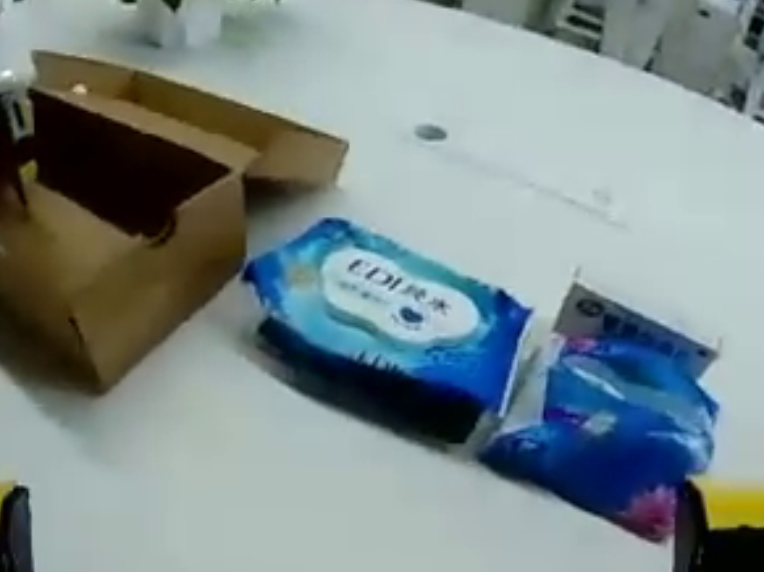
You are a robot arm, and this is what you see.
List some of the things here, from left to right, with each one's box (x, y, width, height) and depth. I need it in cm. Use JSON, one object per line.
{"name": "blue tissue pack", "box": [244, 218, 286, 225], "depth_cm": 33.2}
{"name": "blue wet wipes pack", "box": [480, 338, 239, 203], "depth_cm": 26.7}
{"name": "small white box", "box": [554, 270, 165, 108], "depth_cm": 35.1}

